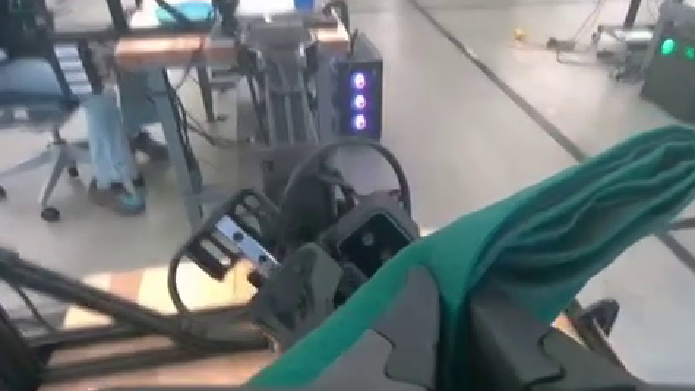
The distance between the camera and the cloth at [509, 245] comes out to 10.3 cm.
A string stretched from the cloth at [509, 245] to the point at [329, 174] would measure 28.6 cm.
The camera is separated from the point at [329, 174] by 38.4 cm.
Between the point at [116, 372] and the point at [474, 319], the nearer to the camera turns out to be the point at [474, 319].
The point at [201, 116] sits 298.5 cm from the camera.
In this image, the depth of the point at [681, 60] is roughly 305.4 cm.
In the comparison between the point at [612, 311] and the point at [621, 224], the closer to the camera is the point at [621, 224].
The vector from the point at [474, 319] to the point at [681, 60] has a length of 385.9 cm.
